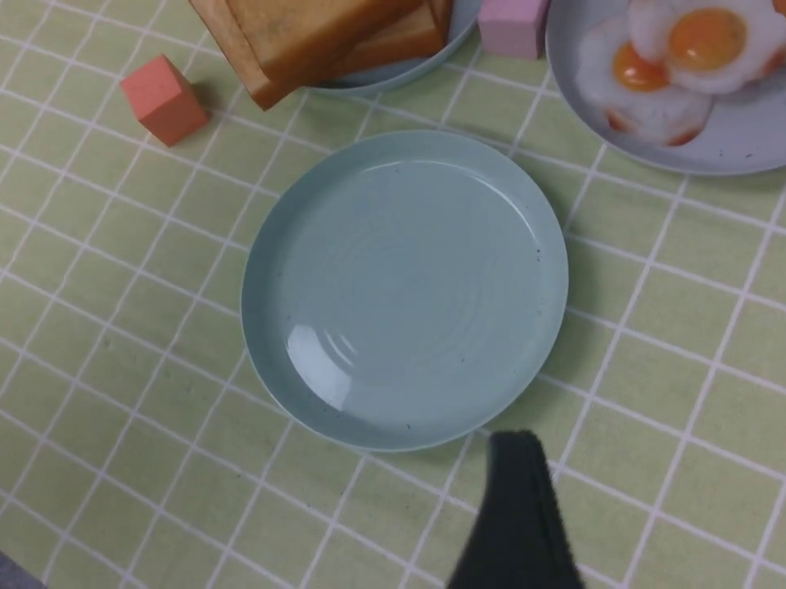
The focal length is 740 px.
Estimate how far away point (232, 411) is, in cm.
43.3
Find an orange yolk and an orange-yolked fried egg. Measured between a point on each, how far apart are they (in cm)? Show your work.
Orange yolk: at (707, 35), depth: about 39.9 cm
Orange-yolked fried egg: at (657, 111), depth: about 41.0 cm
Gap in the image plane: about 4.5 cm
Depth gap = 41.0 - 39.9 = 1.1 cm
Straight-line distance = sqrt(gap in the image plane^2 + depth gap^2) = sqrt(4.5^2 + 1.1^2) = 4.6 cm
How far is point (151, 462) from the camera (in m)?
0.436
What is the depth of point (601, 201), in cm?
41.2
